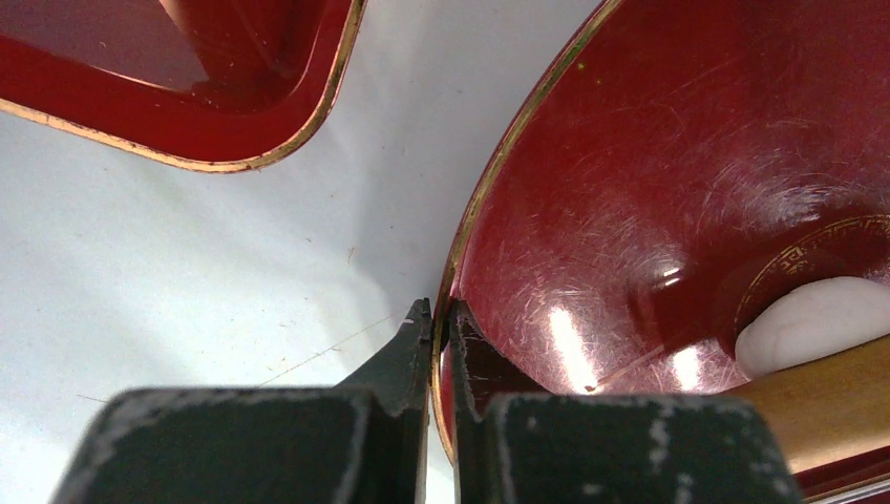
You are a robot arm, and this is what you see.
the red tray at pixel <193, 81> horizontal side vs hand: left
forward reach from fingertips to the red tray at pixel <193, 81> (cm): 2
